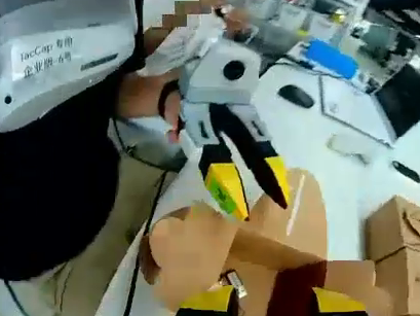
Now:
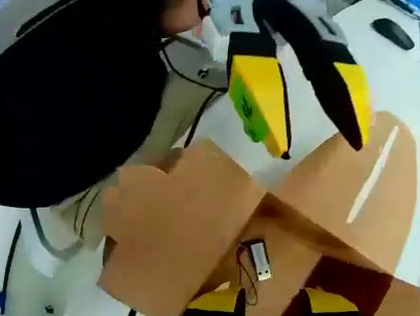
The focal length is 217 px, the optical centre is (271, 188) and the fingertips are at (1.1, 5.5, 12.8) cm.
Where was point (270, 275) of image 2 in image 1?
[245, 293]
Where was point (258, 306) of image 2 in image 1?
out of view
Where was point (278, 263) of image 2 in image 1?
[249, 281]
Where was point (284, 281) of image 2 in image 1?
[257, 297]
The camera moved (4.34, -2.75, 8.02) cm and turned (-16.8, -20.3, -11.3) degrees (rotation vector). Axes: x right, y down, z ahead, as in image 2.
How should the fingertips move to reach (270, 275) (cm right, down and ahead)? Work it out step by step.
In image 1: (245, 293)
Lens distortion: too large to triangulate
Depth by eye ≈ 17.9 cm
Right of the camera ≈ -0.1 cm
Down from the camera ≈ 7.6 cm
Offset = (right, down, depth) - fingertips = (-0.1, 7.6, 17.9) - (1.1, 5.5, 12.8) = (-1.2, 2.1, 5.1) cm
Would the fingertips close on that exact spot? no
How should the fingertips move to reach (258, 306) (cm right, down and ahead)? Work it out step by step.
In image 1: out of view, so can't triangulate
Depth by eye ≈ 17.3 cm
Right of the camera ≈ -1.2 cm
Down from the camera ≈ 10.5 cm
Offset = (right, down, depth) - fingertips = (-1.2, 10.5, 17.3) - (1.1, 5.5, 12.8) = (-2.3, 5.0, 4.5) cm
Would the fingertips close on that exact spot? no
